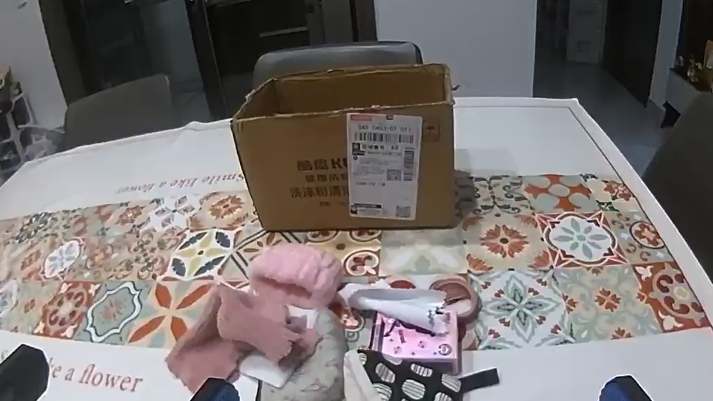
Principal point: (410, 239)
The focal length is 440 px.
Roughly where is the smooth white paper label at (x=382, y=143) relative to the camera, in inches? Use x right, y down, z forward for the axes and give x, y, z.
[-1.4, -4.3, 16.7]
